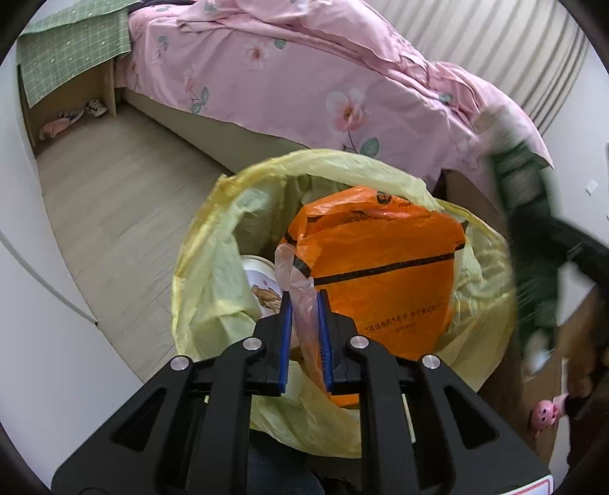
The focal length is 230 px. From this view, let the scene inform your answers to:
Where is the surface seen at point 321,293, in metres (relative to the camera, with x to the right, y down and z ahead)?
(0.009, 0.023, 0.107)

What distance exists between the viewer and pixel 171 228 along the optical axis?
674mm

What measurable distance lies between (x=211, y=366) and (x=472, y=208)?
0.35m

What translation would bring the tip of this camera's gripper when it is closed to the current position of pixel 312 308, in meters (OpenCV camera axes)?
(0.005, -0.005, -0.025)

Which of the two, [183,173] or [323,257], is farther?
[183,173]

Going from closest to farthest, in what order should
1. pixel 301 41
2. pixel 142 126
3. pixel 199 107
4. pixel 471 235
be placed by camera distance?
pixel 471 235 → pixel 301 41 → pixel 199 107 → pixel 142 126

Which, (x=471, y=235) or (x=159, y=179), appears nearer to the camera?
(x=471, y=235)

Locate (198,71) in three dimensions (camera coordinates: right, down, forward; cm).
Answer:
(-35.4, -58.6, 58.3)

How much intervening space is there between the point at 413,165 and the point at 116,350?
0.89 metres

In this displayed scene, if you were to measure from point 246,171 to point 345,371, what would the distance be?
0.475ft

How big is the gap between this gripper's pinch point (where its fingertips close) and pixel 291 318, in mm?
30

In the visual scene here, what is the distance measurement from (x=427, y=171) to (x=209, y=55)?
73.0 centimetres

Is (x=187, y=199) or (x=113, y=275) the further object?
(x=187, y=199)

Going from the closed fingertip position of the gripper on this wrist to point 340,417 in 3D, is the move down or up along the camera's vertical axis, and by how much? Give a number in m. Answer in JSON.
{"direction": "down", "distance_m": 0.043}

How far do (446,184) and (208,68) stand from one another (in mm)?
760

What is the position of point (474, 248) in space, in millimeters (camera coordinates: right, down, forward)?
(182, 6, 199)

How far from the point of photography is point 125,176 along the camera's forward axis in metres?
0.72

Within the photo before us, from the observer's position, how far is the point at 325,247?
0.366 feet

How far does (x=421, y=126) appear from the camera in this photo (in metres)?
0.41

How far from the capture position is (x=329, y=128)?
0.53 m

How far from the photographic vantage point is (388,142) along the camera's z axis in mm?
476

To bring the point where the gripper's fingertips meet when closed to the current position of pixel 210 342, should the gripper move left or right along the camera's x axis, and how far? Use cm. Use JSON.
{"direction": "left", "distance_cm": 4.8}

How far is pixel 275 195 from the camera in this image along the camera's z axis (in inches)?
6.91

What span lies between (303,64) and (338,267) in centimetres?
55.1

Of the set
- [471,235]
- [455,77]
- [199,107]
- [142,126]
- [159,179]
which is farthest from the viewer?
[142,126]

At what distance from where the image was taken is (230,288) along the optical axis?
118 mm

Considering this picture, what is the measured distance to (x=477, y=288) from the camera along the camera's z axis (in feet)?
0.55
